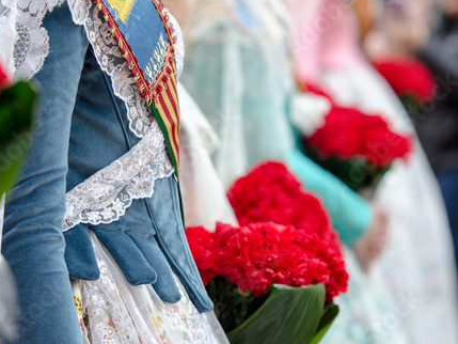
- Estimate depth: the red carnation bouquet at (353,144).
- 241.4 cm.
